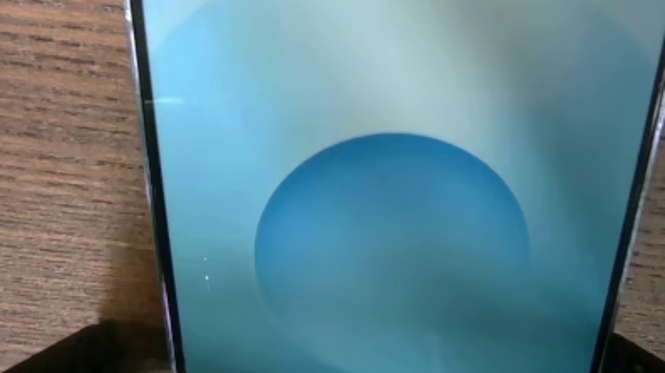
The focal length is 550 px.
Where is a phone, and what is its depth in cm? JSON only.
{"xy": [402, 74], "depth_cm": 7.0}
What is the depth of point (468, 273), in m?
0.08
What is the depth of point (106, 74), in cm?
7.9
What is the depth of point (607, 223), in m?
0.08
